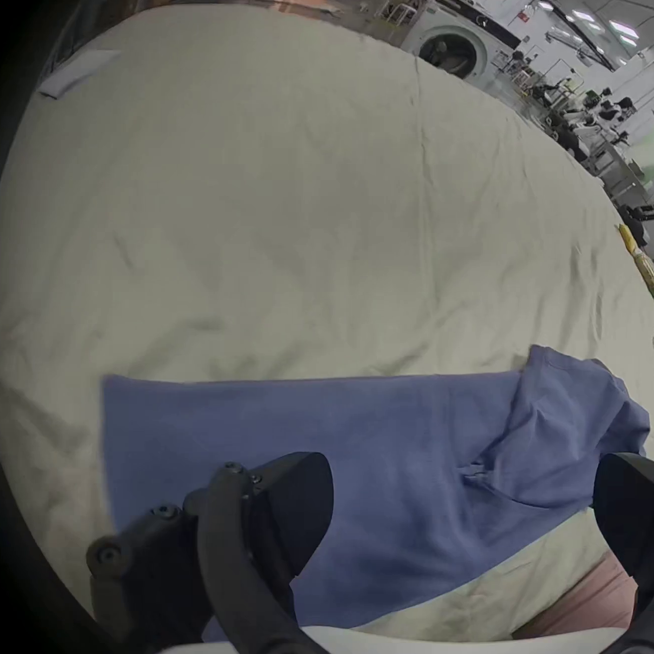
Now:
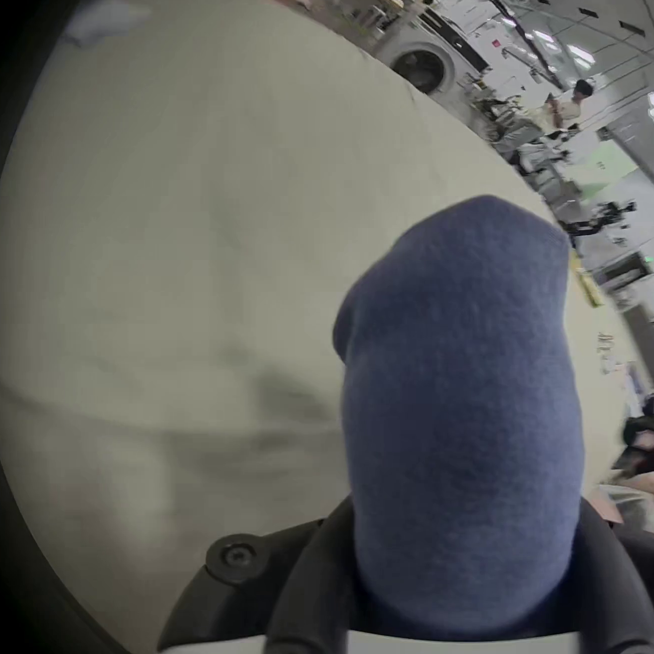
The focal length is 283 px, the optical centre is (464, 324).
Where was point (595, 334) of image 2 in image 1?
out of view
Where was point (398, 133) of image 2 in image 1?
[372, 97]
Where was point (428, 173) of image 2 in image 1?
[406, 133]
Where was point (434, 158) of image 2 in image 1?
[423, 119]
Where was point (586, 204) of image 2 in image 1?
[650, 186]
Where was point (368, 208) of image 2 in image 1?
[287, 174]
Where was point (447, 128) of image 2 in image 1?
[458, 95]
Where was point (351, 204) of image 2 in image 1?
[263, 172]
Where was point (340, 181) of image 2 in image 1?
[259, 152]
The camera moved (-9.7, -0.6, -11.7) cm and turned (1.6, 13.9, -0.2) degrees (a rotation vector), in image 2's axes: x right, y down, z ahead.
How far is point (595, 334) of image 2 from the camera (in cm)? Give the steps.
Match in image 1: out of view, so can't triangulate
Depth by eye ~ 88.6 cm
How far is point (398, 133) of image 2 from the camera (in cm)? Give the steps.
Match in image 1: (372, 97)
Lens distortion: too large to triangulate
Depth by eye ~ 40.4 cm
